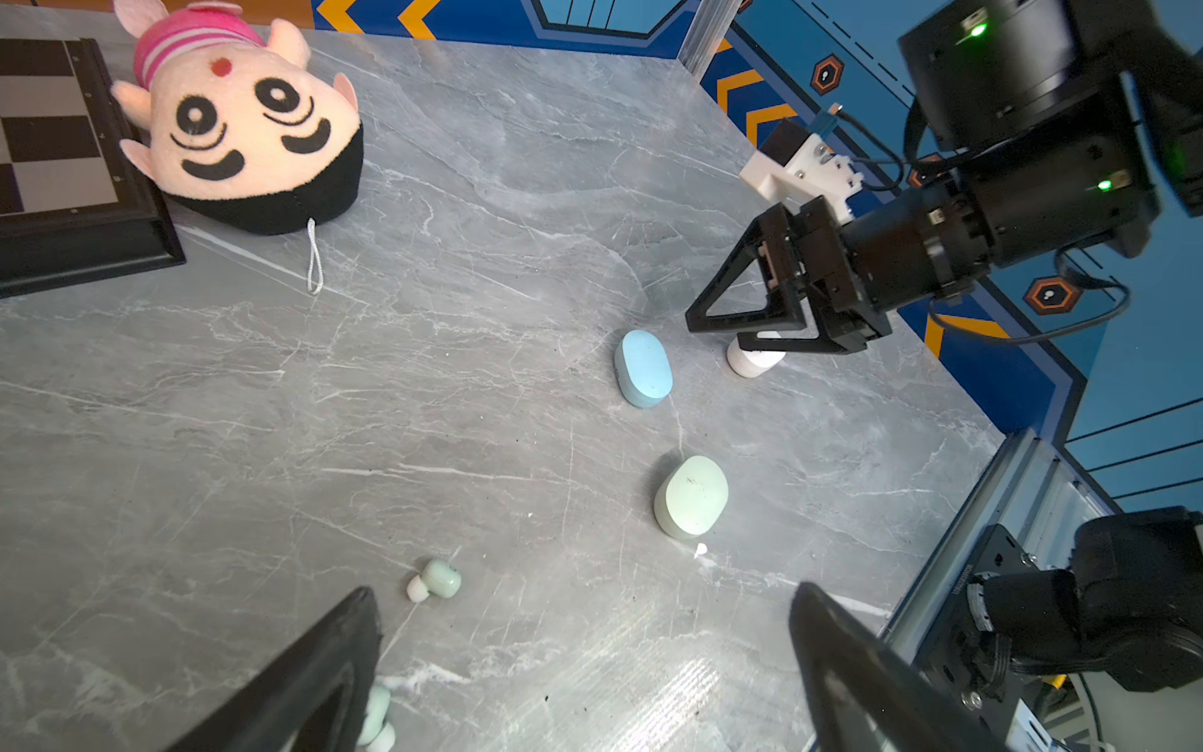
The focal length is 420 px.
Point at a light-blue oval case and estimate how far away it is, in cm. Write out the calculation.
Position in the image: (641, 358)
Edges: (633, 330), (652, 406)
Apparent size = √((652 - 633)² + (406 - 330)²) = 78 px
True size ≈ 6.0 cm
Depth = focal length · true size / apparent size = 420 · 6.0 / 78 = 32.3 cm
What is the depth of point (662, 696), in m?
0.251
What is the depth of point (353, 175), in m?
0.296
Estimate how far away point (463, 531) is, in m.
0.256
